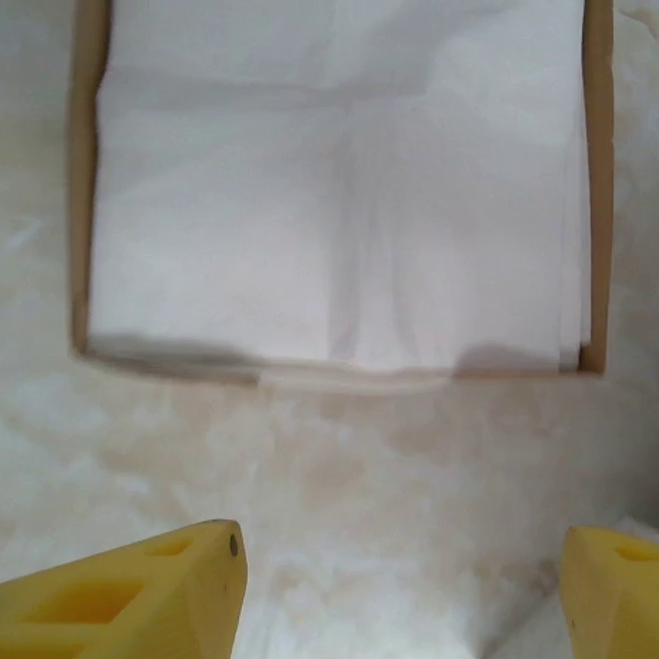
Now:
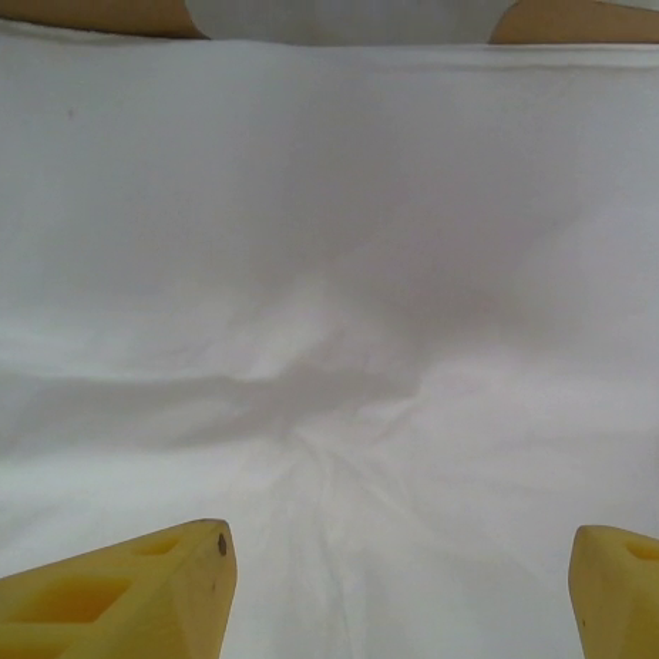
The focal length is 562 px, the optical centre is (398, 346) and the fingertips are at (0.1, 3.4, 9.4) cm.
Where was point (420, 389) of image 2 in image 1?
[426, 92]
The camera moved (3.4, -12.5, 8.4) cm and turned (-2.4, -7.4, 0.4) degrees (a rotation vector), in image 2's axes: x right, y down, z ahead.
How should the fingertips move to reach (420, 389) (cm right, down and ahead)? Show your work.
In image 1: (426, 92)
Lens distortion: small
Without the rotation = (426, 92) rotated by (2.4, 7.4, -0.4) degrees = (499, 59)
Shift in y = 59 − 389 = -330 px
Pixels from centre = 59 − 346 = -287 px
Depth = (focal length × move down − pixels from centre × move ahead) ÷ shift = (562 × (-12.5) − (-287) × 8.4) ÷ (-330) = (-7025 − (-2410.8)) ÷ (-330) = -4614.2 ÷ (-330) = 14.0 cm
Right of the camera = (x − centre x) × depth ÷ focal length = (420 − 398) × 14.0 ÷ 562 = 0.5 cm
Down from the camera = (y − centre y) × depth ÷ focal length = (389 − 346) × 14.0 ÷ 562 = 1.1 cm
Offset = (right, down, depth) − fingertips = (0.5, 1.1, 14.0) − (0.1, 3.4, 9.4) = (0.4, -2.3, 4.6) cm
Would closing now pinch that exact spot? no
